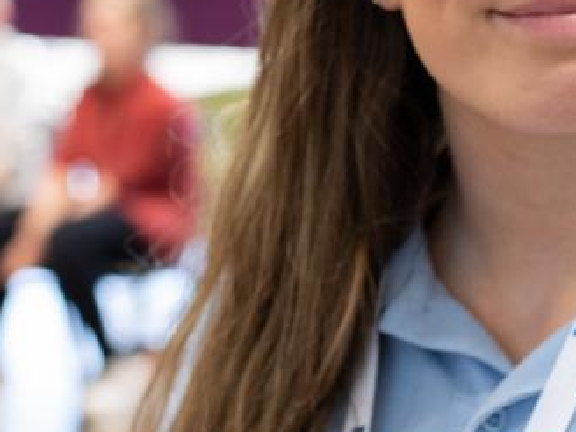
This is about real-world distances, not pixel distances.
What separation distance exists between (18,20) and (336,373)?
7.88 meters

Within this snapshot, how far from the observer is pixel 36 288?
294 inches

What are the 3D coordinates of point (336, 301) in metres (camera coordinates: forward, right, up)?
(1.25, 0.03, -0.05)

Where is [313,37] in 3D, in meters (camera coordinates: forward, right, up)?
(1.25, 0.02, 0.11)

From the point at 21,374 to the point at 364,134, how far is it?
193 inches

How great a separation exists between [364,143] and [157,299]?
5.11m

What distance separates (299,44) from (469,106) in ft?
0.54

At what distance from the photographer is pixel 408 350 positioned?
1.23 m

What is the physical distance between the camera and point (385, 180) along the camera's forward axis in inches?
50.2

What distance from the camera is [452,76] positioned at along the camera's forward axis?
1.08m

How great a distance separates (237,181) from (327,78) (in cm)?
11

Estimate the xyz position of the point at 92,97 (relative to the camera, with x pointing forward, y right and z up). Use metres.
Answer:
(5.53, -0.53, 0.32)

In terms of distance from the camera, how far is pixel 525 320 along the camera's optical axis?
3.89 ft

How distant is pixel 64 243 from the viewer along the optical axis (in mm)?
5349

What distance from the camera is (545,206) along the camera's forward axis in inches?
45.8

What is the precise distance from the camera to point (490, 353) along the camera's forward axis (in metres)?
1.17

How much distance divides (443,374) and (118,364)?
4401 millimetres

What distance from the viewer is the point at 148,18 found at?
5.34m
